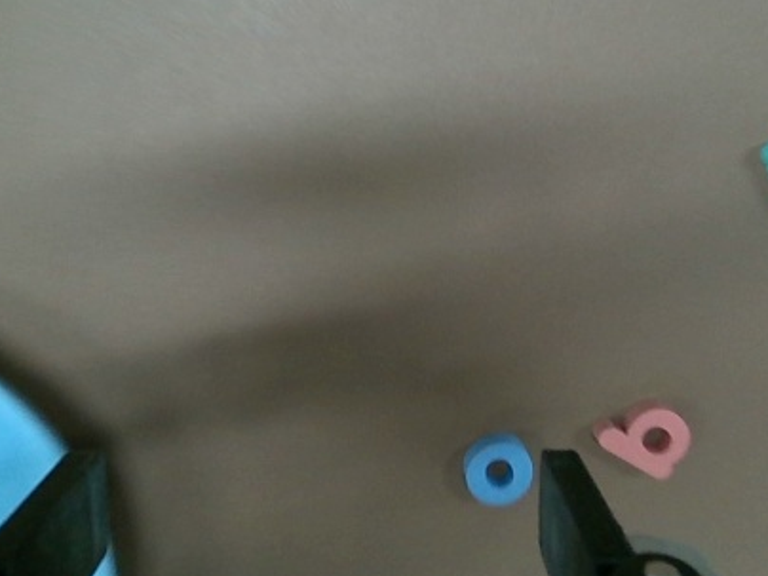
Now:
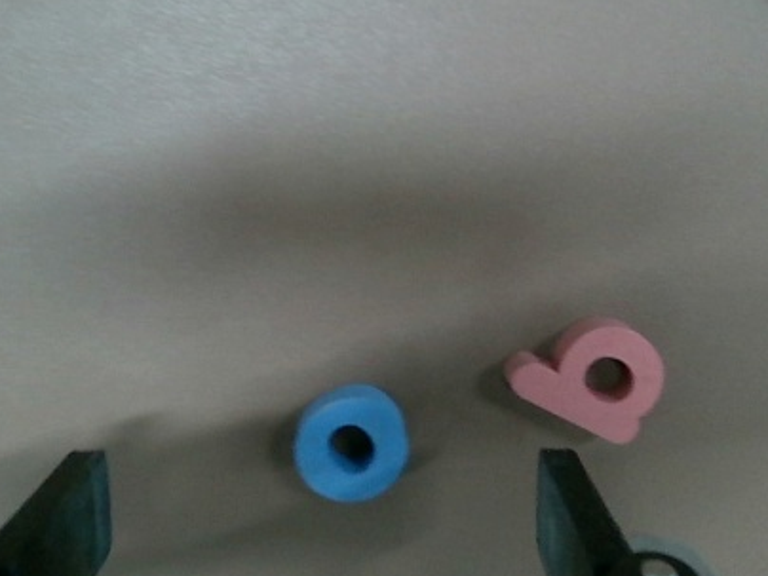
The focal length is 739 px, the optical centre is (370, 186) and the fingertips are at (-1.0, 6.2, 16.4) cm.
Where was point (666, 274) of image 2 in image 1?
[695, 378]
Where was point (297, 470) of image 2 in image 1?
[466, 484]
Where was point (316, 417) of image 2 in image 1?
[480, 454]
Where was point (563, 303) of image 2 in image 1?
[631, 391]
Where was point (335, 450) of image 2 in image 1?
[489, 474]
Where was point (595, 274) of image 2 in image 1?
[652, 375]
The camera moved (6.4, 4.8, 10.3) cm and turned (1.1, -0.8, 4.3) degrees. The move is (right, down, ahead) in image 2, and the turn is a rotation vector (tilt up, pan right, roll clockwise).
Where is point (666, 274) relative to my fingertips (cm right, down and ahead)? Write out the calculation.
Match in image 1: (695, 378)
Lens distortion: small
Corrected for the turn = (695, 378) rotated by (-1.1, 0.8, -4.3) degrees = (723, 369)
Parallax in y = 369 − 274 = 95 px
Pixels from centre = 369 − 186 = 183 px
Depth = (focal length × move down − pixels from centre × move ahead) / parallax = (739 × 4.8 − 183 × 10.3) / 95 = (3547.2 − 1884.9) / 95 = 1662.3 / 95 = 17.5 cm
Right of the camera = (x − centre x) × depth / focal length = (666 − 370) × 17.5 / 739 = 7.0 cm
Down from the camera = (y − centre y) × depth / focal length = (274 − 186) × 17.5 / 739 = 2.1 cm
Offset = (right, down, depth) − fingertips = (7.0, 2.1, 17.5) − (-1.0, 6.2, 16.4) = (8.0, -4.1, 1.1) cm
If I closed now, would that point be between the fingertips? no
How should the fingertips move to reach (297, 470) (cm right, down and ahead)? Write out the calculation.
Match in image 1: (466, 484)
Lens distortion: small
Corrected for the turn = (466, 484) rotated by (-1.1, 0.8, -4.3) degrees = (500, 493)
Parallax in x = 500 − 297 = 203 px
Pixels from centre = 500 − 370 = 130 px
Depth = (focal length × move right − pixels from centre × move ahead) / parallax = (739 × 6.4 − 130 × 10.3) / 203 = (4729.6 − 1339) / 203 = 3390.6 / 203 = 16.7 cm
Right of the camera = (x − centre x) × depth / focal length = (297 − 370) × 16.7 / 739 = -1.6 cm
Down from the camera = (y − centre y) × depth / focal length = (470 − 186) × 16.7 / 739 = 6.4 cm
Offset = (right, down, depth) − fingertips = (-1.6, 6.4, 16.7) − (-1.0, 6.2, 16.4) = (-0.6, 0.2, 0.3) cm
If I closed now, would that point be between the fingertips? yes
